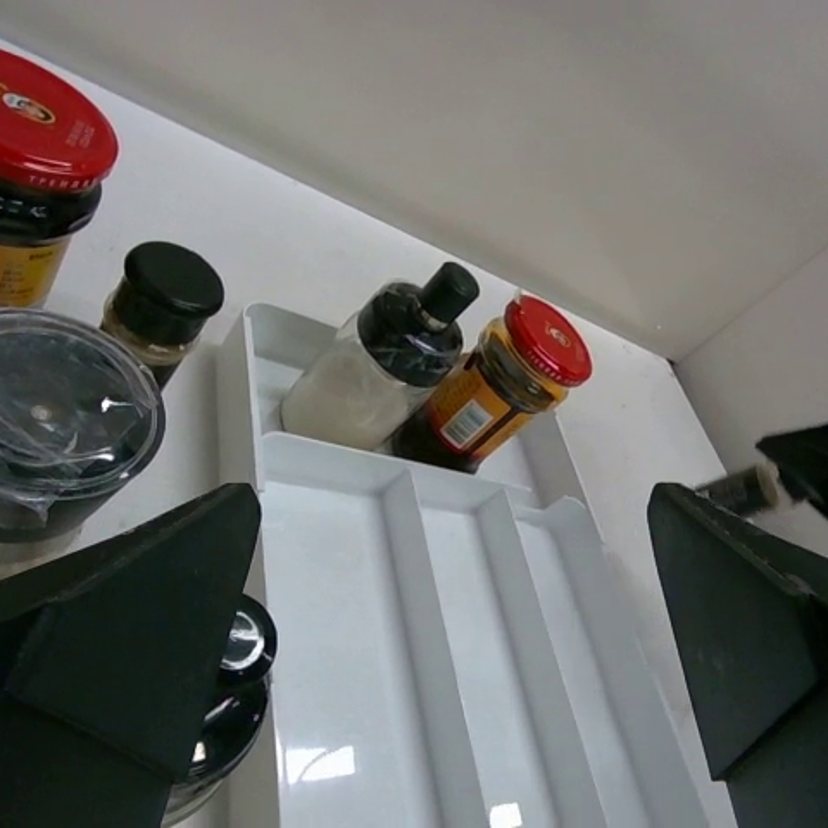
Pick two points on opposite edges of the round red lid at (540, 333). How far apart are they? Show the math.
Real span: about 6.3 cm
Edge pixels: (509, 302), (585, 378)
Apparent span = sqrt((585 - 509)^2 + (378 - 302)^2) = 107 px
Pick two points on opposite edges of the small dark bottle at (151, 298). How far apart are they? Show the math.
Real span: about 3.6 cm
Edge pixels: (125, 277), (198, 335)
Apparent span = sqrt((198 - 125)^2 + (335 - 277)^2) = 93 px
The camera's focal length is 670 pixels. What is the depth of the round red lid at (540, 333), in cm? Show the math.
Distance from the camera = focal length * real span / apparent span = 670 * 6.3 / 107 = 39.4 cm
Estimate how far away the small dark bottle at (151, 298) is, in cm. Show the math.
Distance from the camera = focal length * real span / apparent span = 670 * 3.6 / 93 = 25.9 cm
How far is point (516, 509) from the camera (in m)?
0.49
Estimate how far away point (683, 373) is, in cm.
100.2
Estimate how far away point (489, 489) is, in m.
0.45
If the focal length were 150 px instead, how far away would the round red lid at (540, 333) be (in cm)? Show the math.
Distance from the camera = focal length * real span / apparent span = 150 * 6.3 / 107 = 8.8 cm
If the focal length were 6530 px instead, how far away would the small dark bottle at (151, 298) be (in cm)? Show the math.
Distance from the camera = focal length * real span / apparent span = 6530 * 3.6 / 93 = 252.8 cm
